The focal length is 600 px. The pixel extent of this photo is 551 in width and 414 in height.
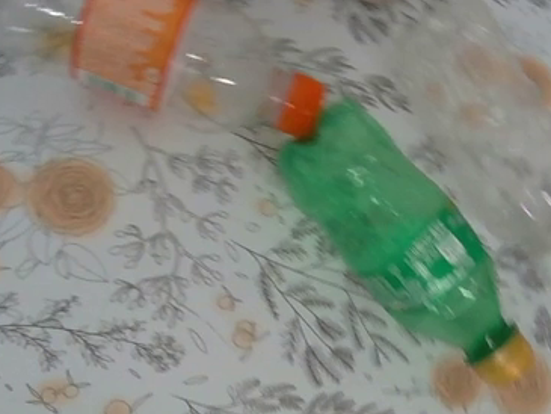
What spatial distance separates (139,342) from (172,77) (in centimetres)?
12.3

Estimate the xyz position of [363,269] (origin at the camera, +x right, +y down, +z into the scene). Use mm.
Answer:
(42, 30, 284)

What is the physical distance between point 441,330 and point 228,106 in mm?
150

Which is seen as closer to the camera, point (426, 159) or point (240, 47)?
point (240, 47)

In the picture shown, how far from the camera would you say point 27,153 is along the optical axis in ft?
0.969

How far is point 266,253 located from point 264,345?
0.047 metres

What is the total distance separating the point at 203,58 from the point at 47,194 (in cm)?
9.9

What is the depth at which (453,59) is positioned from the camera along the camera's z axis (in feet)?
1.118

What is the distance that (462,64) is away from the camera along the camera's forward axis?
13.31 inches

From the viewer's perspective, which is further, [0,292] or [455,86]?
[455,86]

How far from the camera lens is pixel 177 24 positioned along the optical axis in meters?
0.267

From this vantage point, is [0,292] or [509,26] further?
[509,26]

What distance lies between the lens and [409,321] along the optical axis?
28.8 cm

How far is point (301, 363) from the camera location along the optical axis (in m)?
0.298

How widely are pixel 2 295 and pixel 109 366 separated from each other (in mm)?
58

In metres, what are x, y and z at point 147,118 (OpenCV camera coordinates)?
(-0.066, -0.045, 0.315)

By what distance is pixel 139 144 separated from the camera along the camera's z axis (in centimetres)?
31.0

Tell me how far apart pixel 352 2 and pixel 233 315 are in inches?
8.10

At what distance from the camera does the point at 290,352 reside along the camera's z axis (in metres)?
0.298

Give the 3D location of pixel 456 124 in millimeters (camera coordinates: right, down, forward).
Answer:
(107, -48, 348)

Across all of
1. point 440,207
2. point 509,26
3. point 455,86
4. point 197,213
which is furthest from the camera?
point 509,26

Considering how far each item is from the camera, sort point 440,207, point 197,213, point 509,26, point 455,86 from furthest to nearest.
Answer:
point 509,26
point 455,86
point 197,213
point 440,207

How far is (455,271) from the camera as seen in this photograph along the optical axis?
0.265 m
